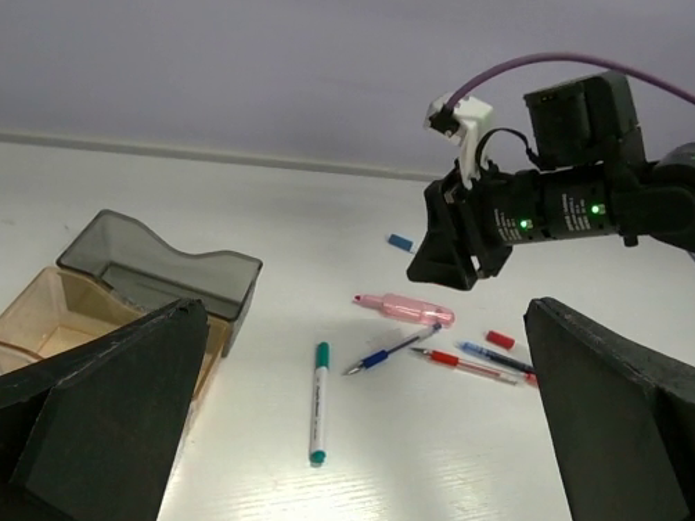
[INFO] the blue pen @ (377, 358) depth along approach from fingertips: 17.8 centimeters
